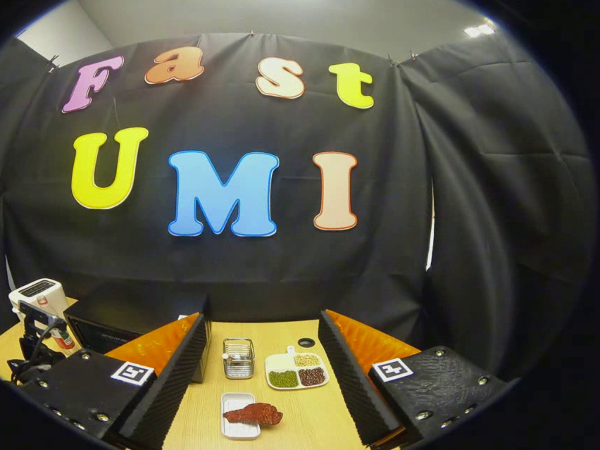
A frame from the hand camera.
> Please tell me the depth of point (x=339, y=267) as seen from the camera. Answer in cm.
roughly 80 centimeters
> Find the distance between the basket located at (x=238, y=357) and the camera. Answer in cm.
roughly 47 centimeters
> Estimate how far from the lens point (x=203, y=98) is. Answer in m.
roughly 0.61 meters
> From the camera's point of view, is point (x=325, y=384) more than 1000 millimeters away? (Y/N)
N
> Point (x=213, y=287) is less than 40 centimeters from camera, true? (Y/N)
N
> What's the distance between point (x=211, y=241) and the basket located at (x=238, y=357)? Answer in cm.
roughly 41 centimeters
